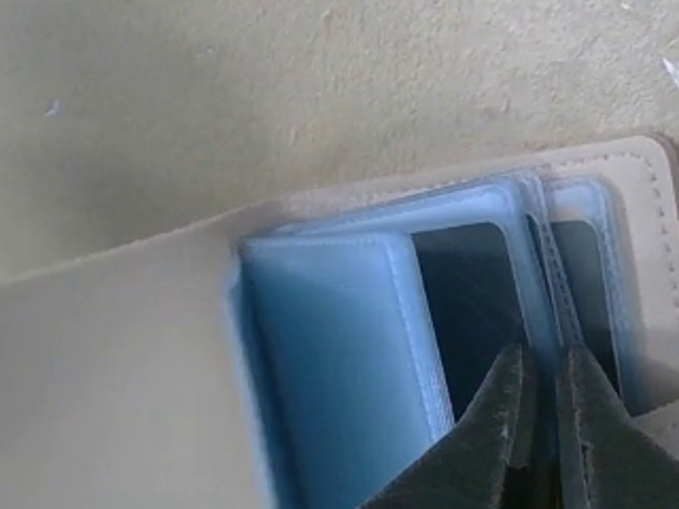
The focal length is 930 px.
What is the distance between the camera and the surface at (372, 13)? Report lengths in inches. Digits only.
6.6
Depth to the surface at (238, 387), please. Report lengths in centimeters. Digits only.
17.3
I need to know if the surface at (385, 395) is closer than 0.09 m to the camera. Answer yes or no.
No.
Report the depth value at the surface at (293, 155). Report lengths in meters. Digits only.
0.188
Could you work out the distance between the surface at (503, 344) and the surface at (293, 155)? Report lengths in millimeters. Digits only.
61
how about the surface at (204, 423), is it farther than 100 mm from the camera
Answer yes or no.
Yes.
